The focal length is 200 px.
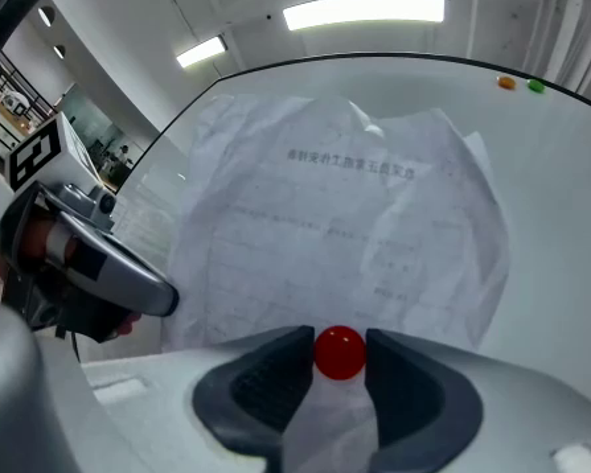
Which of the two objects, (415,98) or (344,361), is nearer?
(344,361)

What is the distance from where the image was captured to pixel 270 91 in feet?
1.221

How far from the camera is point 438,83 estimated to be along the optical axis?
0.657ft

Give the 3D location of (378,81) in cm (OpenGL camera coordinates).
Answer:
(12.2, 25.2, -25.1)

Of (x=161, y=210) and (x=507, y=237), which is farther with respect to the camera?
(x=161, y=210)

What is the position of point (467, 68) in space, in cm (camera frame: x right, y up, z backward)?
(27.7, 29.6, -19.5)

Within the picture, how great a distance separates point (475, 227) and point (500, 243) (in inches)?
1.00

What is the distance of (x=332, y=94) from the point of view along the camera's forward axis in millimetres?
276

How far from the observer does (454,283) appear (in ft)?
0.352

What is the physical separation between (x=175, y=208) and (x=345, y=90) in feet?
1.081

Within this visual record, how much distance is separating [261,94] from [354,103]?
245 mm

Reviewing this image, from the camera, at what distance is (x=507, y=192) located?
112 millimetres

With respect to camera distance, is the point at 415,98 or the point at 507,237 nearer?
the point at 507,237

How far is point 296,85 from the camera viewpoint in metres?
0.342

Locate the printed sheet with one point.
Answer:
[341,223]

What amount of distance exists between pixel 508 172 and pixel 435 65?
0.268 m

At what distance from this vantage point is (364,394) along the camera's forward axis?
0.354 ft

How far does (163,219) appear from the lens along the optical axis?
1.029 ft

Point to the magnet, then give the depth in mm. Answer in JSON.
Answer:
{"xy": [341, 352], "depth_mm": 107}
